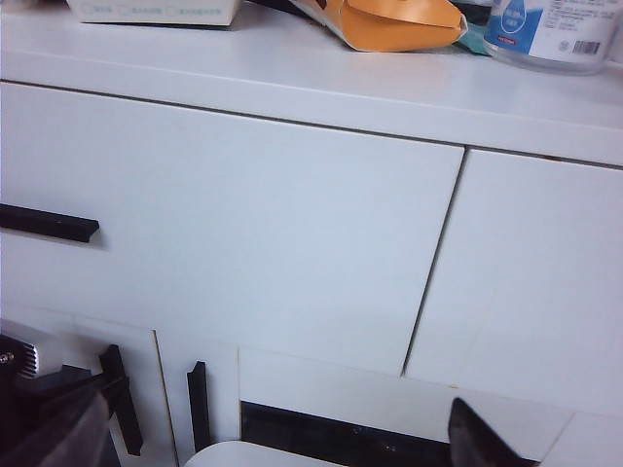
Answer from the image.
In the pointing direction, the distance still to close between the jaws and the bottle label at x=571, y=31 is 23.6 cm.
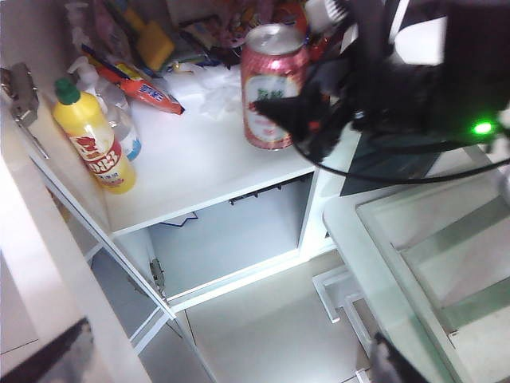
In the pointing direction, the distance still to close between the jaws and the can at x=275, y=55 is 28.6 cm.
